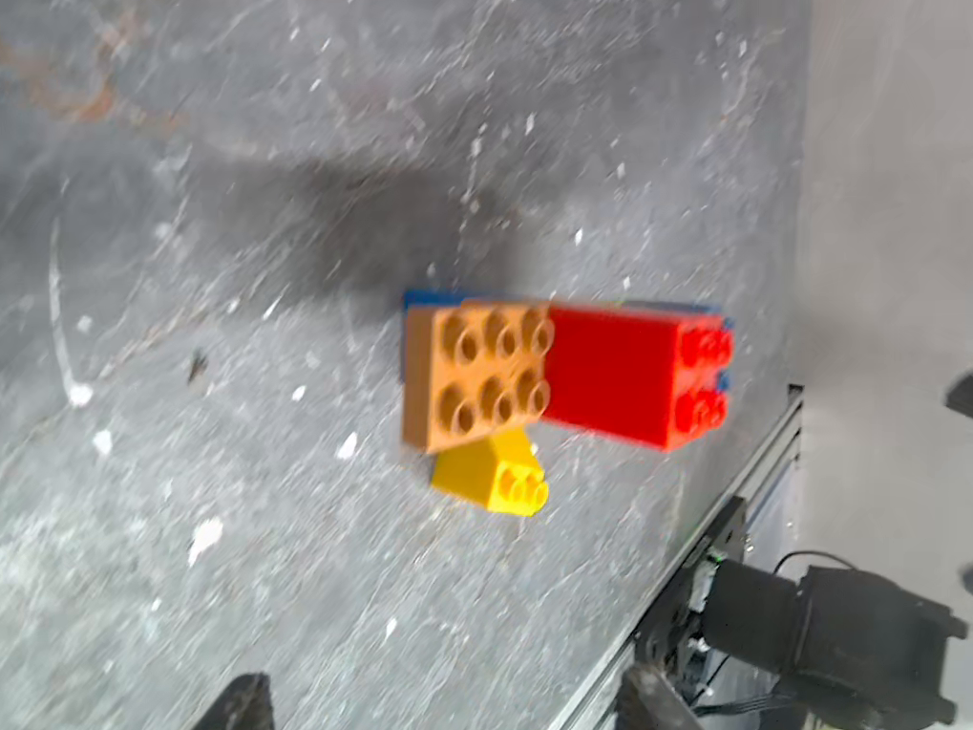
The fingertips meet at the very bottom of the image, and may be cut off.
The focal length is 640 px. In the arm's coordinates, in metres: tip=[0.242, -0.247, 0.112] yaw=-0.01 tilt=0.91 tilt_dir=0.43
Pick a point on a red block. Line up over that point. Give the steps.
Red block: pixel (633, 367)
Where the gripper would land: (144, 536)
Gap right in the image ≈ 0.088 m
Gap up in the image ≈ 0.038 m
Image right, in the arm's axes = (cos(yaw), sin(yaw)) = (cos(-0.01), sin(-0.01)) = (1.000, -0.010)
Image up, in the arm's axes = (-sin(yaw), cos(yaw)) = (0.010, 1.000)
Move = gap right · image right + gap up · image up = 0.088 · (1.000, -0.010) + 0.038 · (0.010, 1.000) = (0.088, 0.037) m
Goal = tip + move = (0.242, -0.247) + (0.088, 0.037) = (0.330, -0.210) m
Length of the move = √(0.088² + 0.037²) = 0.095 m
Lined up before moving (within 0.02 m)? 0.095 ≥ 0.02, so no
